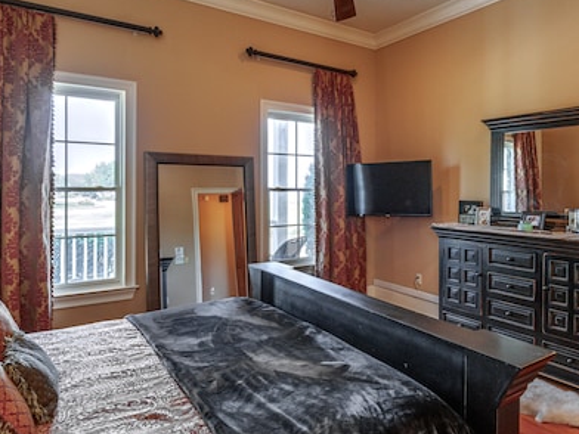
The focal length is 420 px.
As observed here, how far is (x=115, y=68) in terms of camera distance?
12.2ft

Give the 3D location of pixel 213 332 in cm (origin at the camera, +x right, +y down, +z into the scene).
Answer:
(-37, 58, 222)

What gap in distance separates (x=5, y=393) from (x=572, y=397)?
121 inches

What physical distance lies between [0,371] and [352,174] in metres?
3.75

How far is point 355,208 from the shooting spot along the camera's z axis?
185 inches

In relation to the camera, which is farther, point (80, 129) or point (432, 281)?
point (432, 281)

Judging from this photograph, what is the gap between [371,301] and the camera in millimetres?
2048

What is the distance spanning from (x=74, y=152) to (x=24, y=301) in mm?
1189

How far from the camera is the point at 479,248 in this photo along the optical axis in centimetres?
340

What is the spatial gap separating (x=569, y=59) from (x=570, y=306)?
1964 millimetres

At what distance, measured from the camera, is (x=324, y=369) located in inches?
66.5

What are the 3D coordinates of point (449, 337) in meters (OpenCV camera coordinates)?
(0.60, 0.45, 1.52)

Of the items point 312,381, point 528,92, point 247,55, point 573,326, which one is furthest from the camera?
point 247,55

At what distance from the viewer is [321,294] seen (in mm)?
2306

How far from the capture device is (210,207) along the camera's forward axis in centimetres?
411

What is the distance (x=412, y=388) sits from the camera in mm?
1476

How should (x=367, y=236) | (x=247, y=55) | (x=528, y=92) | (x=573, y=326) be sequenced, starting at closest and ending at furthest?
(x=573, y=326), (x=528, y=92), (x=247, y=55), (x=367, y=236)

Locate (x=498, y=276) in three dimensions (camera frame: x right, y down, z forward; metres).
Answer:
(1.71, 0.49, 3.26)

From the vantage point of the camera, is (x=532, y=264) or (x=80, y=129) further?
(x=80, y=129)

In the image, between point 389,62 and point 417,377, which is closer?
point 417,377

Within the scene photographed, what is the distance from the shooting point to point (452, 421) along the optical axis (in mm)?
1369

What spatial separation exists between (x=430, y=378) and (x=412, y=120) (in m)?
3.60

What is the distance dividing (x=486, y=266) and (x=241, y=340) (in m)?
2.26
